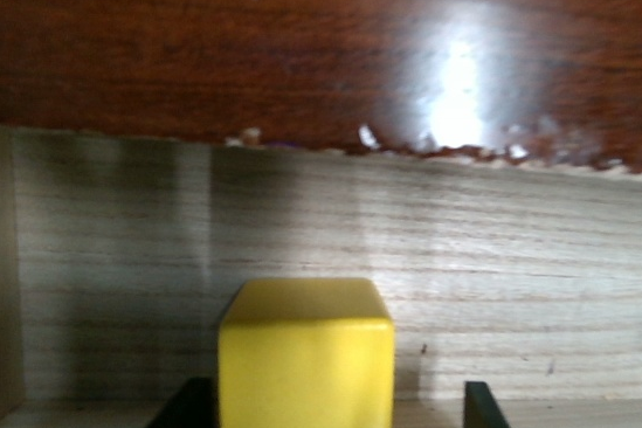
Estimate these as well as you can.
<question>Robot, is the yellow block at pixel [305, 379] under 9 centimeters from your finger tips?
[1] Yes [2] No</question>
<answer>1</answer>
